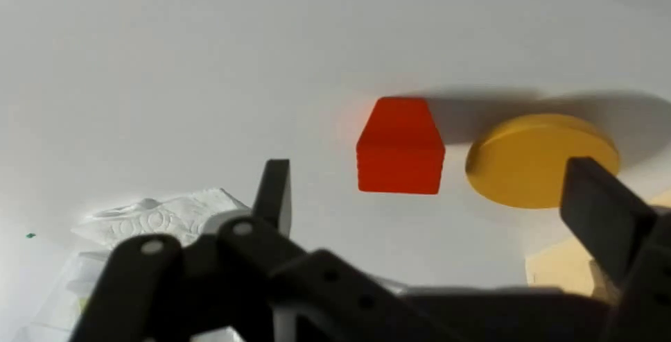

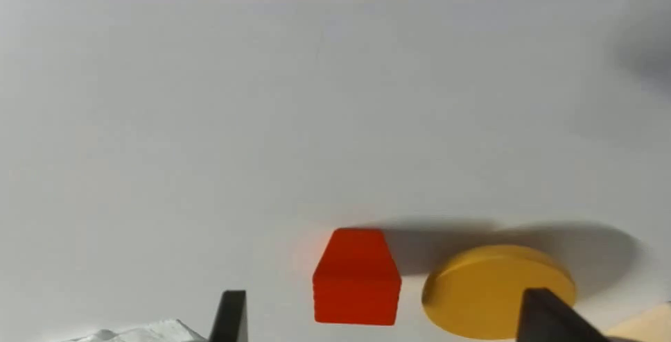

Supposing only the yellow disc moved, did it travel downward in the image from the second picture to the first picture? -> no
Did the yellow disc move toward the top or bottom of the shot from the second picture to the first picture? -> top
